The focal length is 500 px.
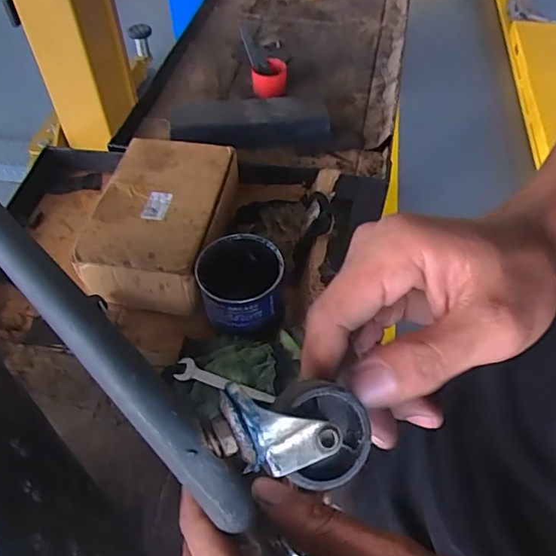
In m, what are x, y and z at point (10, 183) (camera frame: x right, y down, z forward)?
(-1.062, -0.375, 1.968)

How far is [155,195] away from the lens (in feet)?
2.201

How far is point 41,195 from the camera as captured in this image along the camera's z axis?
771mm

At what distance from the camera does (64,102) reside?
1904mm

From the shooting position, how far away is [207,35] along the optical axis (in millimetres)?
1083

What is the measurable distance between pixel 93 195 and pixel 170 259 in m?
0.254

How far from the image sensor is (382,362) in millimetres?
204

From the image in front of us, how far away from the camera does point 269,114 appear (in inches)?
33.09

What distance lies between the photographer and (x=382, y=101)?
3.056ft

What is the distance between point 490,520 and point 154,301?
0.472m

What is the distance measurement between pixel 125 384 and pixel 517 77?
2.604 m

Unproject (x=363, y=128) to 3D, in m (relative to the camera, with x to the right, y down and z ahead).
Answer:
(0.155, -0.270, 0.905)

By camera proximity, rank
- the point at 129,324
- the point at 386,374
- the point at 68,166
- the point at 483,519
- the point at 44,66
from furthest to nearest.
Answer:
the point at 44,66, the point at 68,166, the point at 129,324, the point at 483,519, the point at 386,374

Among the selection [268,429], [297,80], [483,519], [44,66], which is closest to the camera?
[268,429]

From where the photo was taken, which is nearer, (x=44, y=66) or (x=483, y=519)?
(x=483, y=519)

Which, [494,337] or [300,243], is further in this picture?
[300,243]

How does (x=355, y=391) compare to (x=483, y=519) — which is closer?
(x=355, y=391)

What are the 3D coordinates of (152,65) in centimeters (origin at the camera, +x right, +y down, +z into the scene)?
(-60.3, -101.8, 239.2)

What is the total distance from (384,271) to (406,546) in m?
0.110

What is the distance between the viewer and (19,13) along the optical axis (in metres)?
1.530

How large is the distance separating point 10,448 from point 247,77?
899 millimetres

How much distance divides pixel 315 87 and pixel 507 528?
0.860 m

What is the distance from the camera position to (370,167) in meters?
0.821
